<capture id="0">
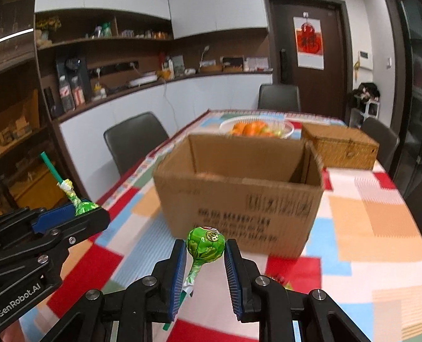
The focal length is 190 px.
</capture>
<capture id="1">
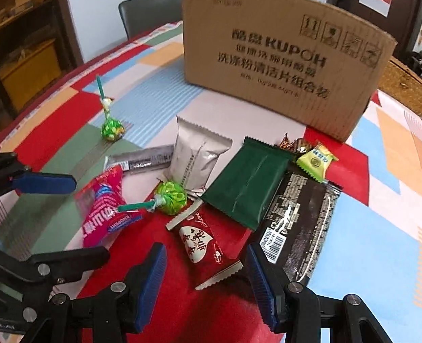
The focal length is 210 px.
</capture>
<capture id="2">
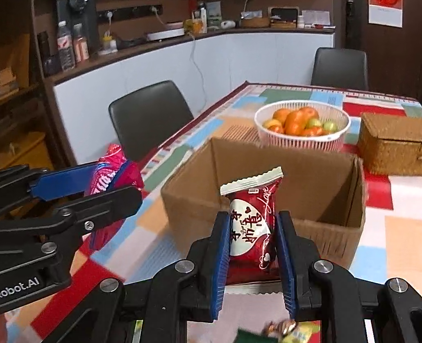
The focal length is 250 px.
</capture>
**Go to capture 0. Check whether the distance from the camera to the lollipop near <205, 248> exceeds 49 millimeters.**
Yes.

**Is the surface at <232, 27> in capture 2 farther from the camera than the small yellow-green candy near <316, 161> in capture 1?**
Yes.

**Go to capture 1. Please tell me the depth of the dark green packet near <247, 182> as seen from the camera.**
Approx. 170 millimeters.

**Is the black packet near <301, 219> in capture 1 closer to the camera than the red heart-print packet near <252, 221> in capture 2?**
No.

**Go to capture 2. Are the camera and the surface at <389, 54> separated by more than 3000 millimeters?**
No.

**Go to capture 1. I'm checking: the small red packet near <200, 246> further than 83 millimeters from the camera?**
Yes.

